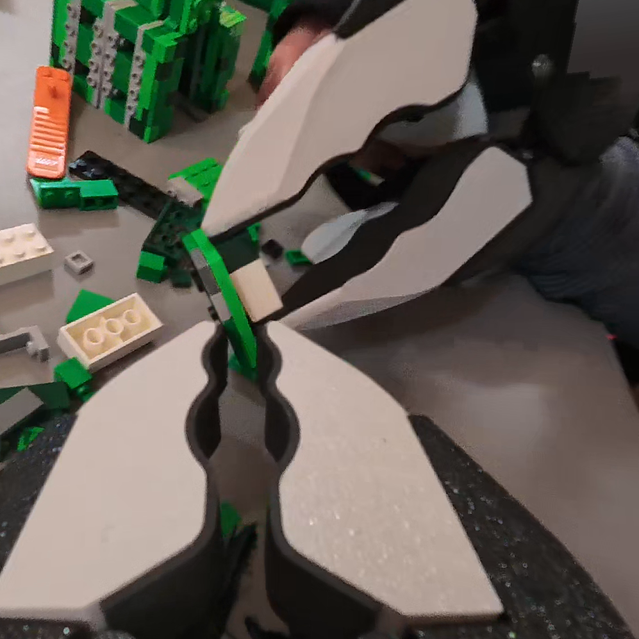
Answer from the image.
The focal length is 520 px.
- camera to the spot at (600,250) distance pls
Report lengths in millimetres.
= 309
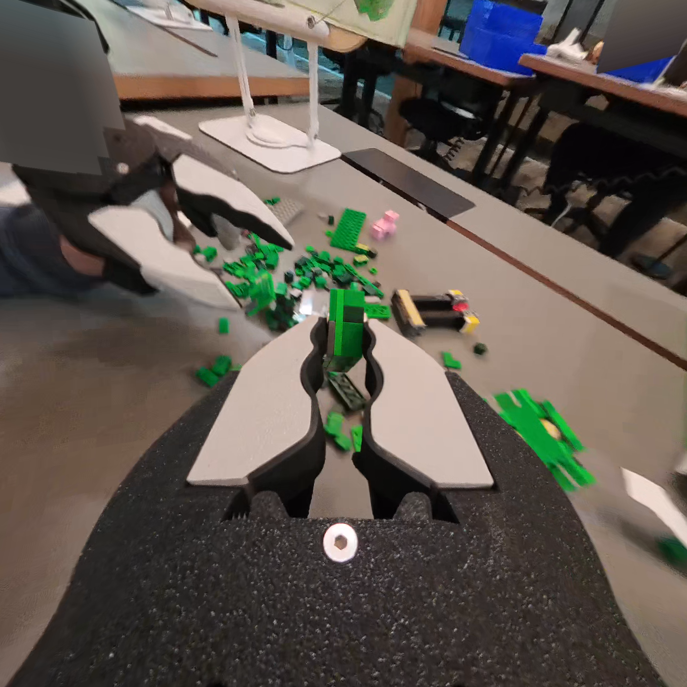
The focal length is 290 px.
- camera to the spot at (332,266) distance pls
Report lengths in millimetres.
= 333
